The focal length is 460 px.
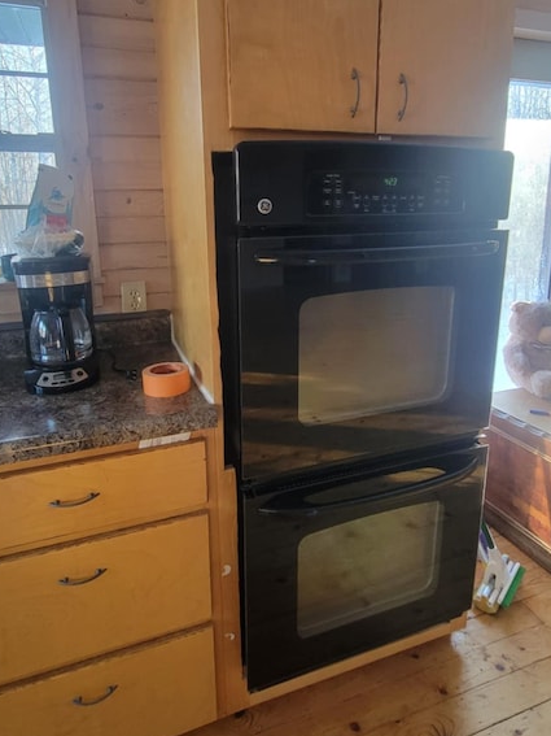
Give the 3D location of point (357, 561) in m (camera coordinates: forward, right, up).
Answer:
(1.27, 0.20, -0.48)

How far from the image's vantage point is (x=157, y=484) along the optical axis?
1016 millimetres

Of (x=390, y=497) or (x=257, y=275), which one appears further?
(x=390, y=497)

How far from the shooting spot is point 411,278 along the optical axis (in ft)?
3.32

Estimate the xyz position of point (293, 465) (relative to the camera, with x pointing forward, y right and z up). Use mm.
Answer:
(1064, 36, -205)

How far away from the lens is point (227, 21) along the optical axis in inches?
30.3

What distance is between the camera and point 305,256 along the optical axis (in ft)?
2.89

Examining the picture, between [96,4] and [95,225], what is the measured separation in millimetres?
655

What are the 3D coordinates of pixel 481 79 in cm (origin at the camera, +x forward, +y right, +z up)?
(101, 48, 68)

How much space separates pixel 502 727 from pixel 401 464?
766 millimetres

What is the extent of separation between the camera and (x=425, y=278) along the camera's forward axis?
3.37 feet

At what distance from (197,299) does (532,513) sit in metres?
1.61

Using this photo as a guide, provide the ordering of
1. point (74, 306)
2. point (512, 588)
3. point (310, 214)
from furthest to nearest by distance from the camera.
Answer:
point (512, 588) > point (74, 306) > point (310, 214)

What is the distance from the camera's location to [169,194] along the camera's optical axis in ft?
4.30

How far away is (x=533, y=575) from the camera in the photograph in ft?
6.14

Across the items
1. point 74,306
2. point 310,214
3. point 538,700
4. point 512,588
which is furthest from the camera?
point 512,588

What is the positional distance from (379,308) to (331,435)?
306 millimetres

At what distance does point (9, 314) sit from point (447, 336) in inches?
49.4

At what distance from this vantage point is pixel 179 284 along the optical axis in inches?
49.6

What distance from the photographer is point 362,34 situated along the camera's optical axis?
2.87 ft

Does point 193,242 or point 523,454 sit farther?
point 523,454

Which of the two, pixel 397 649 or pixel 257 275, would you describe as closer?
pixel 257 275

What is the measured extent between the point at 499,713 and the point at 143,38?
2.18 m
